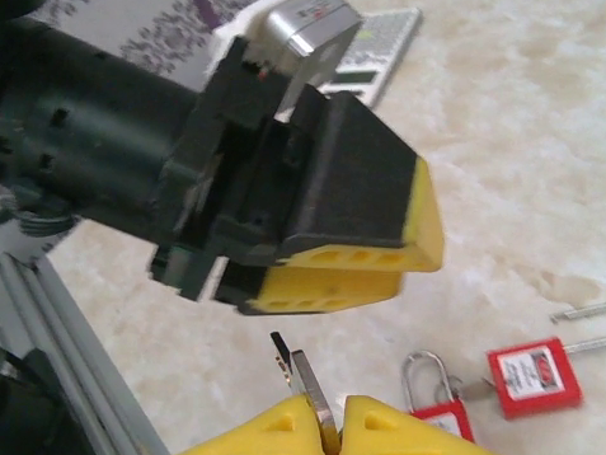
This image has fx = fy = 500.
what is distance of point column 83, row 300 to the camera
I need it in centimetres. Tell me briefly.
From where the picture was taken, point column 83, row 300 is about 55 centimetres away.
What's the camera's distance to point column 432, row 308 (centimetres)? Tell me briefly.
Point column 432, row 308 has a depth from the camera of 37 centimetres.
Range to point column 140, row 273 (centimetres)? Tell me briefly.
From where the picture was taken, point column 140, row 273 is about 53 centimetres away.
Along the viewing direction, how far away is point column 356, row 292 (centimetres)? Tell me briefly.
In this image, the depth of point column 356, row 292 is roughly 21 centimetres.
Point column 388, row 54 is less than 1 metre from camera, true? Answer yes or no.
yes
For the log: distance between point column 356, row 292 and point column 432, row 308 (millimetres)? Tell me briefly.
distance from point column 356, row 292 to point column 432, row 308 is roughly 181 millimetres
